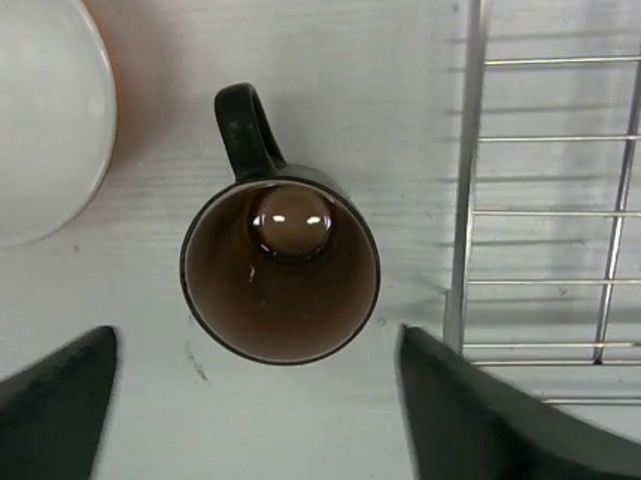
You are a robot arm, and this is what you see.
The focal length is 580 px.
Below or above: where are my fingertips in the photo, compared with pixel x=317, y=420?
above
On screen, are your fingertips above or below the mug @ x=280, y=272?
below
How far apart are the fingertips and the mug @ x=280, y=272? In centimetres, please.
11.8 centimetres
